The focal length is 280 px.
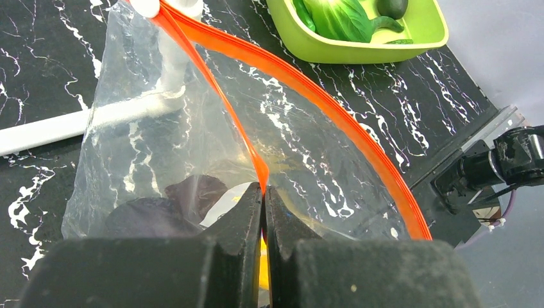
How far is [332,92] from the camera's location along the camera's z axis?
19.07 inches

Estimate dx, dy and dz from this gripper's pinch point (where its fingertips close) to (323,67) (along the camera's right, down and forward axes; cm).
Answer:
(10.3, -17.9, 34.7)

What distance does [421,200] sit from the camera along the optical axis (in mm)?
475

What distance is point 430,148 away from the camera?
525 mm

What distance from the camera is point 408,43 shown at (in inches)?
22.72

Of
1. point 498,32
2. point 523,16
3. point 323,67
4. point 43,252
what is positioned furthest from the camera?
point 498,32

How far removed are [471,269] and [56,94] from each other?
668 millimetres

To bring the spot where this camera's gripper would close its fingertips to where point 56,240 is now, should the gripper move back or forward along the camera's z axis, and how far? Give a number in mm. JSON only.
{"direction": "forward", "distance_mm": 135}

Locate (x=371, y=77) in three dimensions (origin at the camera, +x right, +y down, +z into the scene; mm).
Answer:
(202, -153, 532)

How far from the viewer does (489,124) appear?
2.022 ft

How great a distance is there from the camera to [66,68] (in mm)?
344

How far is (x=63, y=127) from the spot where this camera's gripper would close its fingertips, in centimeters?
27.5

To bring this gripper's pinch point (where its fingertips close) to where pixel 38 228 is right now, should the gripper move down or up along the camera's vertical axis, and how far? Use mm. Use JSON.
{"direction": "down", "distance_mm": 56}

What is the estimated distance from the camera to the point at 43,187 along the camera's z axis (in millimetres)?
296

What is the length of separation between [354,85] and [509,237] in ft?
1.355

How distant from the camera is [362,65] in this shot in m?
0.535

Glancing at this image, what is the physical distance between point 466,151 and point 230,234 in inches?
24.67

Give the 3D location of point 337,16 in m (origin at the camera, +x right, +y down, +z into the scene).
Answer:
(0.117, -0.234, 0.459)

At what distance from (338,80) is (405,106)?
151mm

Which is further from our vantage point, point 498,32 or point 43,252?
point 498,32

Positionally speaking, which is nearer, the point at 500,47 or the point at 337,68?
the point at 337,68

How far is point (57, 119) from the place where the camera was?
11.92 inches

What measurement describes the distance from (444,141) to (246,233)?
587 mm

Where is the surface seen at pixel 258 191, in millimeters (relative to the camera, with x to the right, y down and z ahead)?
(-4, 16, 130)

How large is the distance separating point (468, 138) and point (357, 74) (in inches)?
11.02

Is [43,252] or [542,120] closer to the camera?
[43,252]

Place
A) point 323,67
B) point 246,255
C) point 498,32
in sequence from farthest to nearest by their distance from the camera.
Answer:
point 498,32 > point 323,67 > point 246,255
